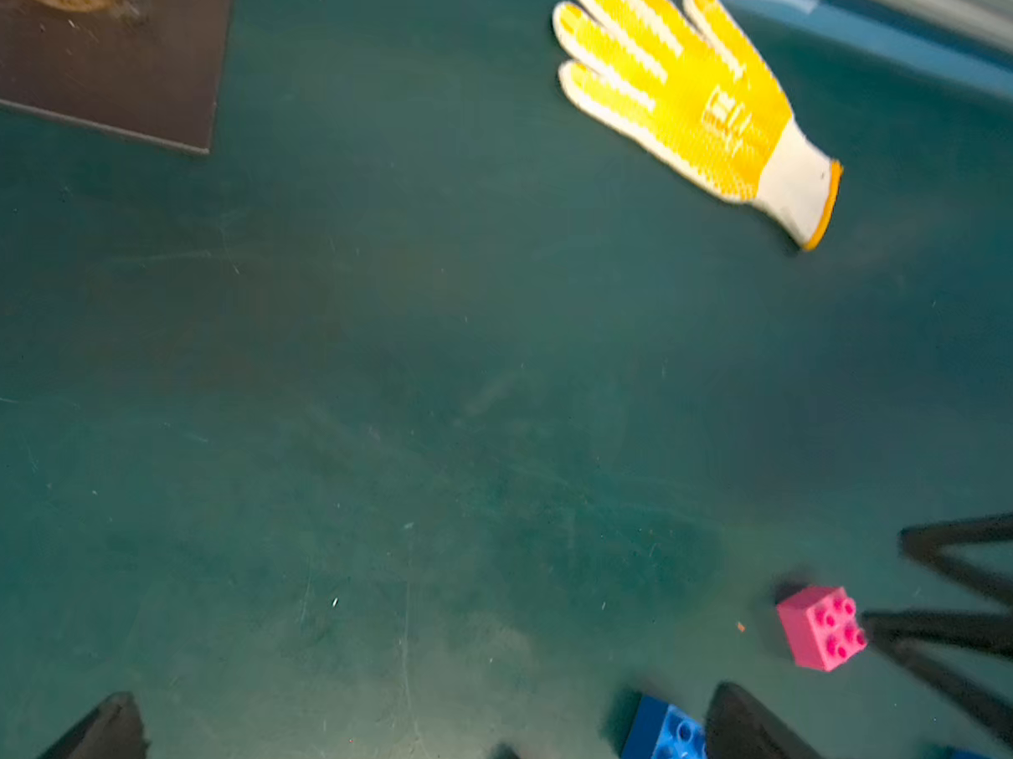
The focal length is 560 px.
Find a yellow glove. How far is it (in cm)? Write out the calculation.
Location: (671, 79)
Endpoints: (575, 5), (840, 177)
Apparent span = √((840 − 575)² + (177 − 5)²) = 316 px
True span ≈ 21.2 cm
Distance = focal length × true span ÷ apparent span = 560 × 21.2 ÷ 316 = 37.6 cm
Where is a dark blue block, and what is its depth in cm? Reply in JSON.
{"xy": [665, 748], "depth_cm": 25.6}
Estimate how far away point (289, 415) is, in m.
0.250
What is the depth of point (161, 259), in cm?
24.6
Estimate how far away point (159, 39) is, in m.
0.267
